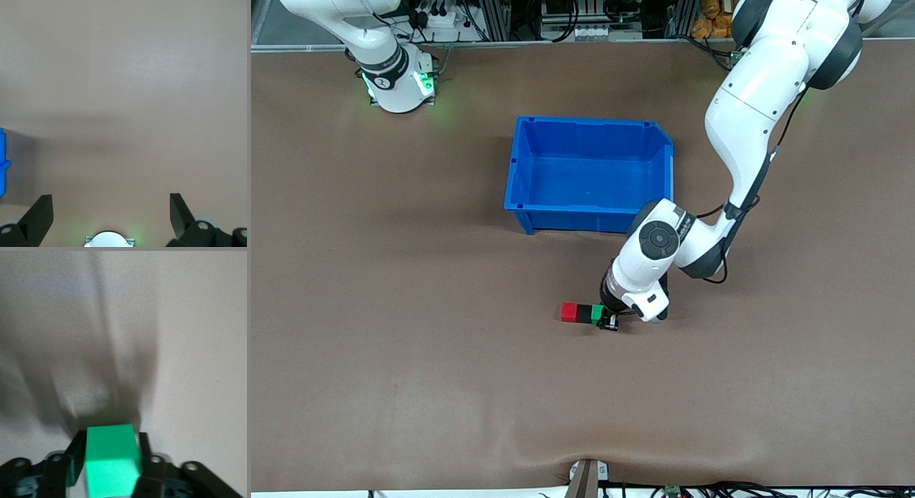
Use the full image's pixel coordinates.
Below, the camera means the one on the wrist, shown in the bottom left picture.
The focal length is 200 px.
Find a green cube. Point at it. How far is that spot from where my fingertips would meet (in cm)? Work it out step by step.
Where the fingertips would meet: at (110, 452), depth ≈ 16.4 cm
Green cube: at (113, 461), depth ≈ 11.8 cm
Forward = object depth - fingertip depth = 11.8 - 16.4 = -4.6 cm
Right of the fingertips ≈ 0.4 cm
Down from the fingertips ≈ -1.2 cm
Distance = sqrt(forward^2 + right^2 + down^2) = sqrt((-4.6)^2 + 0.4^2 + (-1.2)^2) = 4.8 cm
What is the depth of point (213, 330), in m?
0.150
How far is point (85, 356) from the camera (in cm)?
13.9
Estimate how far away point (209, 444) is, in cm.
19.6
